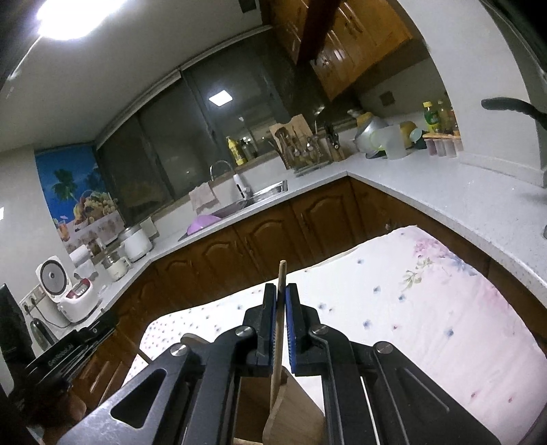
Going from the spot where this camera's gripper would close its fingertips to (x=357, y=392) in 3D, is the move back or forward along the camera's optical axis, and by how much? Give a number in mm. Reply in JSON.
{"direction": "back", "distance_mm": 87}

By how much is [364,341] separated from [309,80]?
1888mm

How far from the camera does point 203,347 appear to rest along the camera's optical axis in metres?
0.067

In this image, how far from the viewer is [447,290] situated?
0.807 ft

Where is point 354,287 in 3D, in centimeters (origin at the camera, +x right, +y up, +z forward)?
(14.4, -9.8, 37.0)

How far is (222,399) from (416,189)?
62.7 centimetres

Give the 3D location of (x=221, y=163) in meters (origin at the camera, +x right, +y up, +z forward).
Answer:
(-0.463, 0.590, 1.617)

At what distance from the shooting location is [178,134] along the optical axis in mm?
1662

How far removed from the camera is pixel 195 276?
1.345m

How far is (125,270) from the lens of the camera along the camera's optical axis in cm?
126.0

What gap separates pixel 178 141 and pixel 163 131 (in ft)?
0.695

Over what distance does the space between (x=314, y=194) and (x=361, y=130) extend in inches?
19.04

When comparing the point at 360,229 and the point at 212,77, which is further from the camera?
the point at 212,77

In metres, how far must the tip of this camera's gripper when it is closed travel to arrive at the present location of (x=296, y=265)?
1.176

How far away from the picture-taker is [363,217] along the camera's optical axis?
3.729ft

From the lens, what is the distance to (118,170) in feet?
5.761

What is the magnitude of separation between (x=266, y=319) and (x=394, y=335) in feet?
0.841

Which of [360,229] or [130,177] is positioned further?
[130,177]

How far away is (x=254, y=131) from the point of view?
1631 mm

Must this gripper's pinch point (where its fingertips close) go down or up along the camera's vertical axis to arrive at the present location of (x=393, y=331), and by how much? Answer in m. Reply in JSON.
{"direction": "down", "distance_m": 0.103}

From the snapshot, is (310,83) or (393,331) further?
(310,83)

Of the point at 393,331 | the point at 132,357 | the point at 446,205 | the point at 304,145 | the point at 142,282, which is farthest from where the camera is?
the point at 304,145

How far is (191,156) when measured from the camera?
1.732m

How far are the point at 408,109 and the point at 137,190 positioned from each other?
8.102 ft

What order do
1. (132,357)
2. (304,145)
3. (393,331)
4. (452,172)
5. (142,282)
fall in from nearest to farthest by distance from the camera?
(393,331), (452,172), (132,357), (142,282), (304,145)

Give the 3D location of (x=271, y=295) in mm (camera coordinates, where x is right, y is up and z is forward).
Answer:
(-3, -32, 108)

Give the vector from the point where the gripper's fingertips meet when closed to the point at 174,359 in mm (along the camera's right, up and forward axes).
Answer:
(-36, -5, -73)
